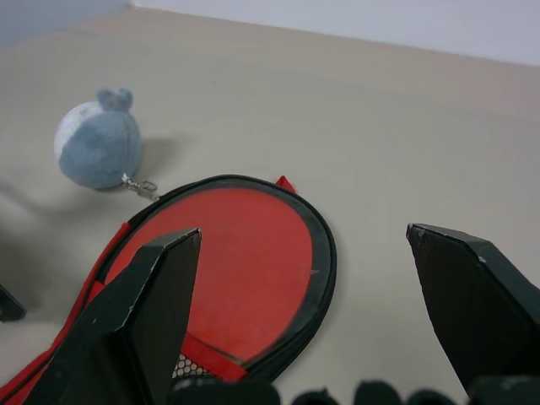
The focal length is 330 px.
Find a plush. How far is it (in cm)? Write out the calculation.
Location: (98, 147)
Edges: (89, 102), (105, 187)
Apparent size = √((105 - 89)² + (187 - 102)²) = 86 px
Real size ≈ 7.6 cm
Distance = focal length × real size / apparent size = 330 × 7.6 / 86 = 29.2 cm
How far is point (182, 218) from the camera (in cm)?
27.3
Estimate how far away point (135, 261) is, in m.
0.072
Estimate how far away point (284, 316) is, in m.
0.211
